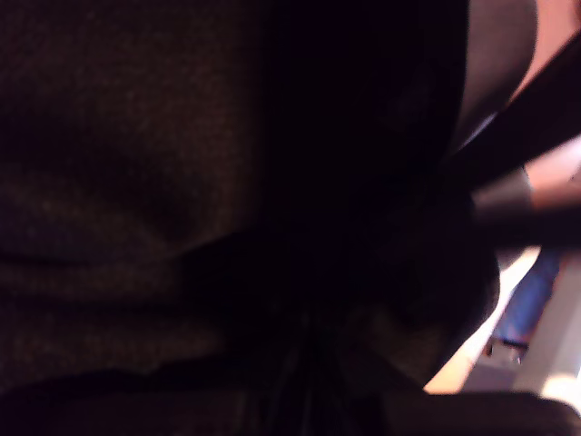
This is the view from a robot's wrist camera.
Operator: Which sits in front relative to the camera, the point at (222, 324) or the point at (7, 364)?
Robot: The point at (7, 364)
Operator: Quick one: depth of the point at (336, 329), in m? A rough figure will do.
Robot: About 0.11 m
Operator: Tell me how far into the scene the point at (182, 246) sits, measured from the camera. (in m) A rough figure will do.
Robot: About 0.11 m
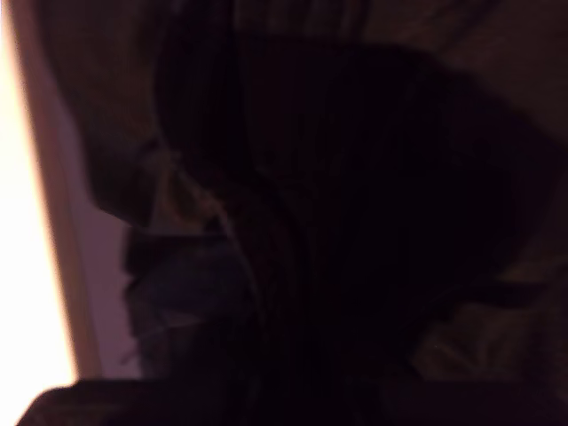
Operator: Quick one: depth of the point at (3, 374), in m? A rough figure will do.
Robot: About 0.21 m
Operator: Tell me how far into the scene the point at (22, 377) sits, measured from the camera. (in m) A rough figure will do.
Robot: About 0.21 m
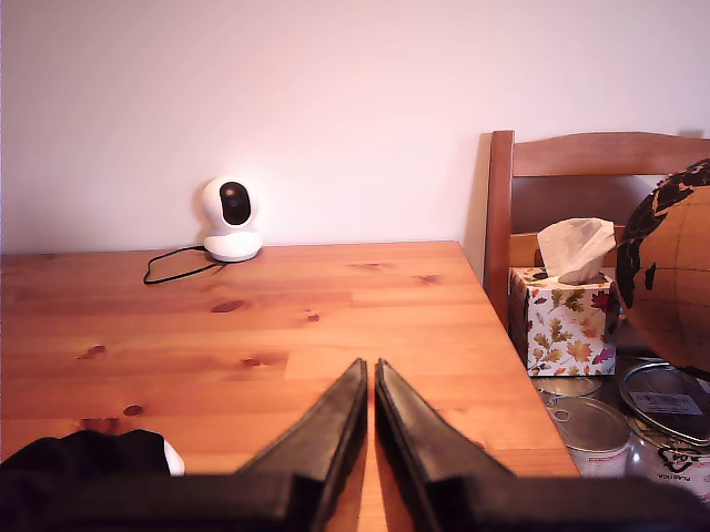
Operator: Quick one: depth of the point at (326, 376), in m? A rough figure will do.
Robot: About 0.45 m
Operator: Tell me how far into the scene the point at (56, 21) sits, measured from the camera. (in m) A rough figure will do.
Robot: About 0.70 m
